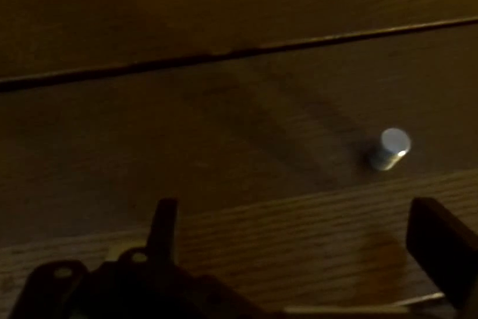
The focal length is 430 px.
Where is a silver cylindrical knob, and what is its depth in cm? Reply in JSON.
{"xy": [393, 147], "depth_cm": 16.4}
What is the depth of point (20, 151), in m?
0.179
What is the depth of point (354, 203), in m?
0.171
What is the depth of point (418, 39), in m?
0.205
